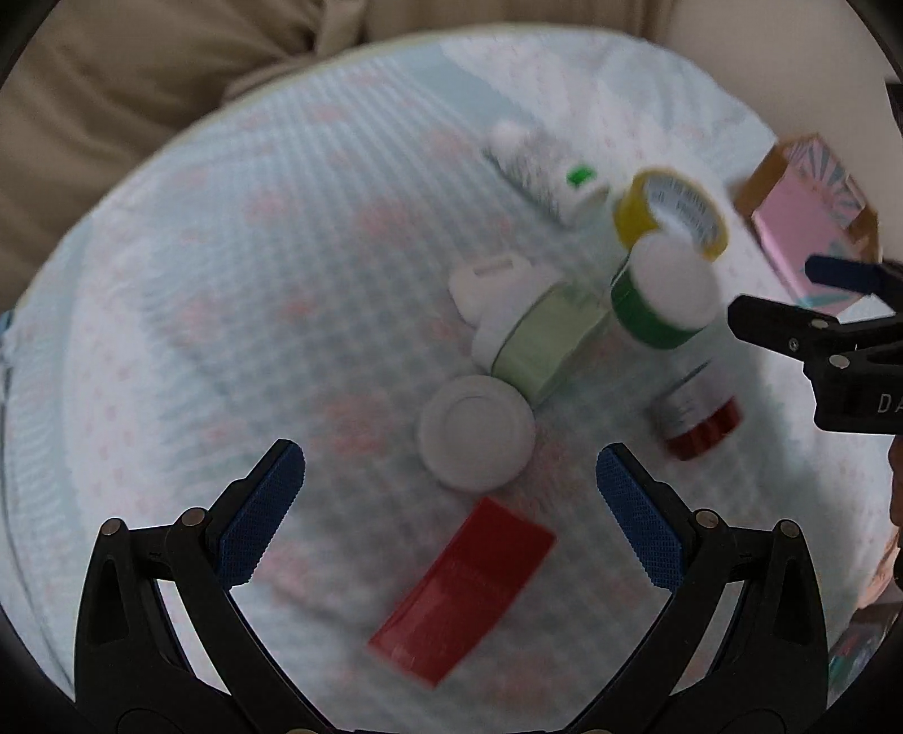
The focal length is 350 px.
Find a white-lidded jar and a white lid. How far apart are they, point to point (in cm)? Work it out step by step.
White-lidded jar: at (477, 432), depth ≈ 16.6 cm
White lid: at (663, 296), depth ≈ 17.1 cm
Gap in the image plane ≈ 13.0 cm
Depth gap = 17.1 − 16.6 = 0.5 cm
Distance = √(gap in the image plane² + depth gap²) = √(13.0² + 0.5²) = 13.0 cm
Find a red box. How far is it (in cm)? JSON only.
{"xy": [463, 593], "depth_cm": 12.3}
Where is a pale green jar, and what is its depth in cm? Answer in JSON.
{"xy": [542, 344], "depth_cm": 15.2}
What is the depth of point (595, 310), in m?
0.15
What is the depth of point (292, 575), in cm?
14.5
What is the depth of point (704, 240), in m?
0.22
